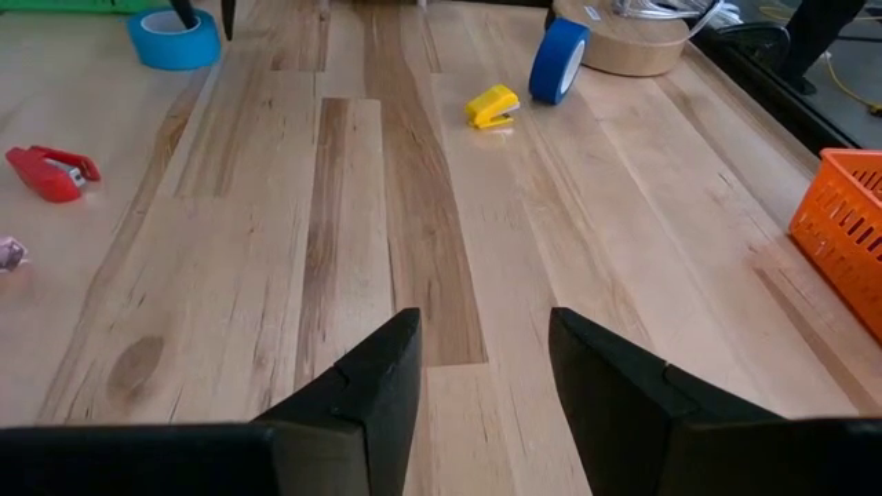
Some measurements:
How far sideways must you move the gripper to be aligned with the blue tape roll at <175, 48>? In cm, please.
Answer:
Left by 21.7 cm
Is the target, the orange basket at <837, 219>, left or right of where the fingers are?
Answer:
Right
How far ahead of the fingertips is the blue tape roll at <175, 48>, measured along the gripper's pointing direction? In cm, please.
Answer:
26.6 cm
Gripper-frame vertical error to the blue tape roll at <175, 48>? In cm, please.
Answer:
Up by 7.9 cm
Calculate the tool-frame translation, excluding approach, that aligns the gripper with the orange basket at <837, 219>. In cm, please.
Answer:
Right by 22.1 cm; down by 2.1 cm
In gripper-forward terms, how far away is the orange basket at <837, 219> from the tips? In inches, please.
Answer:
6.3 in
